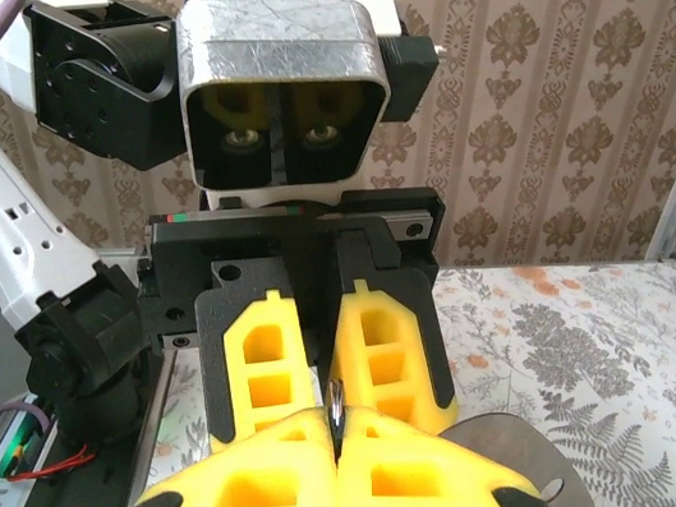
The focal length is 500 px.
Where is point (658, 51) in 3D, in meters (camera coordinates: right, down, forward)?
(0.419, -0.264, 0.647)

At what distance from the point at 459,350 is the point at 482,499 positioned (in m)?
0.501

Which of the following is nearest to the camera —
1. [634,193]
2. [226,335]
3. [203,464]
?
[203,464]

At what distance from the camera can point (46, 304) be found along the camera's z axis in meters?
0.334

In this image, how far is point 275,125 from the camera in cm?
11.3

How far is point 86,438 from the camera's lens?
39.6cm

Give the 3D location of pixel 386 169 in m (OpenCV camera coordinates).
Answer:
(0.066, -0.116, 0.689)

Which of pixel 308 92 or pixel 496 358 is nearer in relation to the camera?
pixel 308 92

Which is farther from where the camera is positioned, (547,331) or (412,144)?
(412,144)

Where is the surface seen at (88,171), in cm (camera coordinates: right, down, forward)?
(-32.4, -10.6, 63.8)

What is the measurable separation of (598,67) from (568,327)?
34.5cm

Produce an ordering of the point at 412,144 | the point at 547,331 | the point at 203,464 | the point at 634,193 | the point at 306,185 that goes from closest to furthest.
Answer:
the point at 203,464 < the point at 306,185 < the point at 547,331 < the point at 412,144 < the point at 634,193

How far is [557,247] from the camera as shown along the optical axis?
0.788 m

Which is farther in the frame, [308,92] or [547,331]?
[547,331]

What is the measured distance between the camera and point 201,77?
0.094 m

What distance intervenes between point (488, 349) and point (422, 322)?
441 mm

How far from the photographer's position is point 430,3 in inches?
23.05

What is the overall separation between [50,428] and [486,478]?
0.479 metres

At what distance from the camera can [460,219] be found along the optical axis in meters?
0.742

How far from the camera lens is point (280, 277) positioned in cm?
13.8

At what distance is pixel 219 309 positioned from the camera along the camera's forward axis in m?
0.129

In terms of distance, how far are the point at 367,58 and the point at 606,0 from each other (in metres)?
0.658
